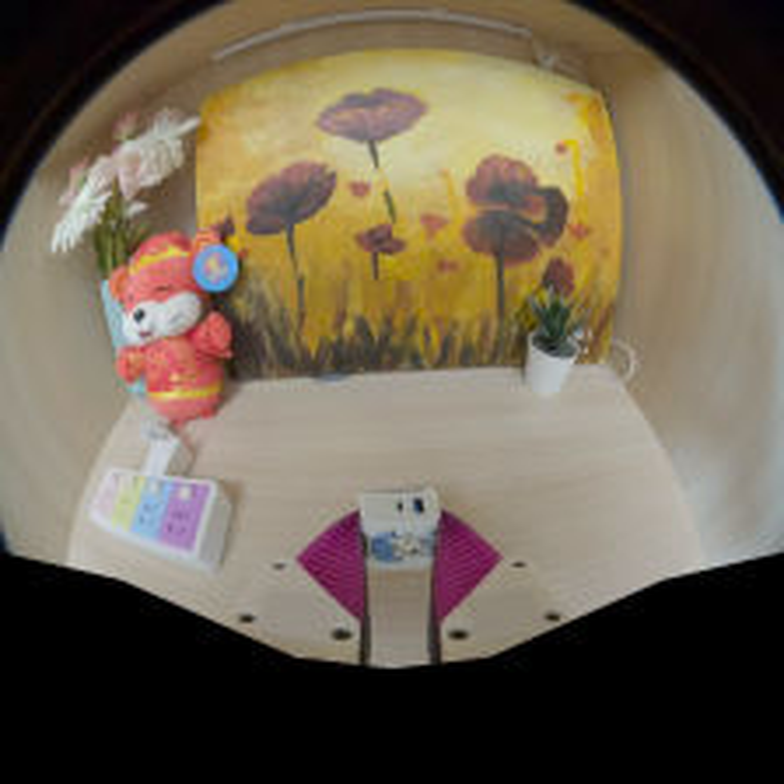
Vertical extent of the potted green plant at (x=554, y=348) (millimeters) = 122
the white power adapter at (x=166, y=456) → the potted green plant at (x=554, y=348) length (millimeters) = 422
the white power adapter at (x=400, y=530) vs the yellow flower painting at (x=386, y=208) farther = yellow flower painting
